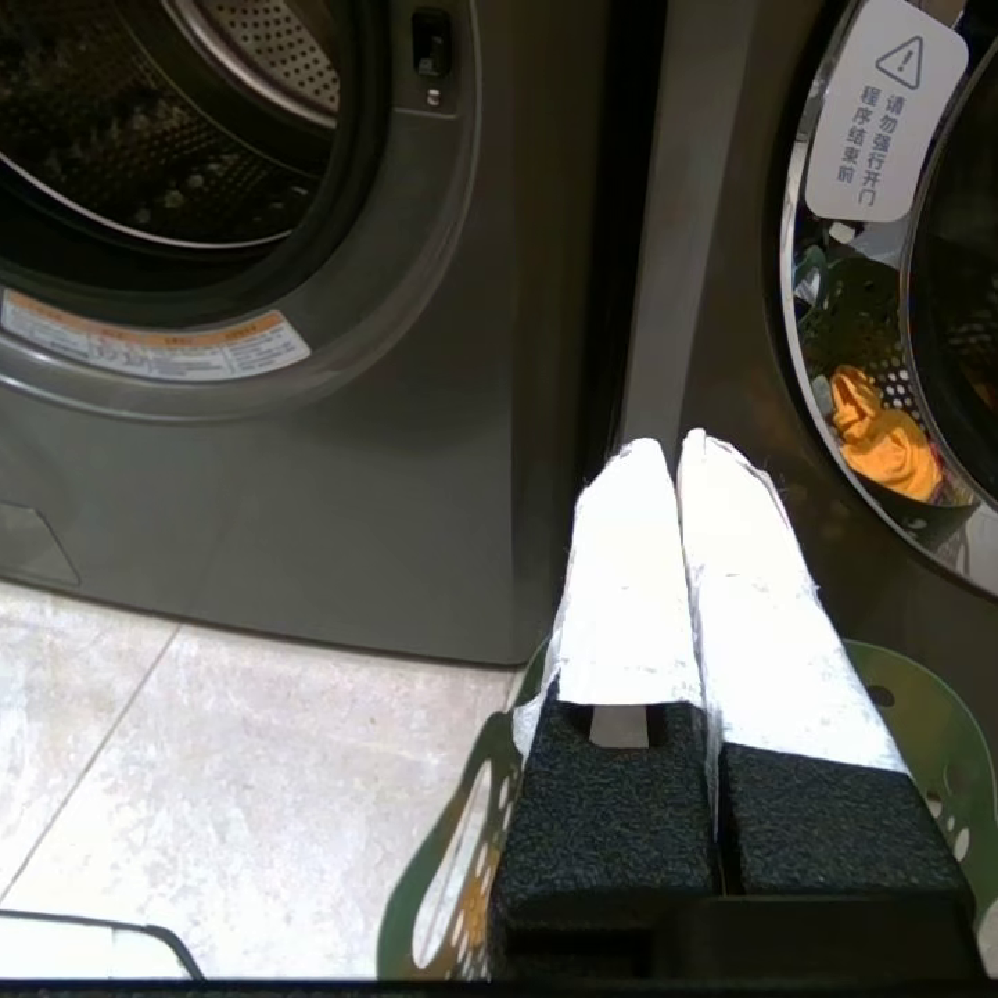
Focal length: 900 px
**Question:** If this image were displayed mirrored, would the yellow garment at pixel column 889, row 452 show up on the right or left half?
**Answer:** left

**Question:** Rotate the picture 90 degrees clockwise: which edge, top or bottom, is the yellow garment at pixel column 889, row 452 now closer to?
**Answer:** bottom

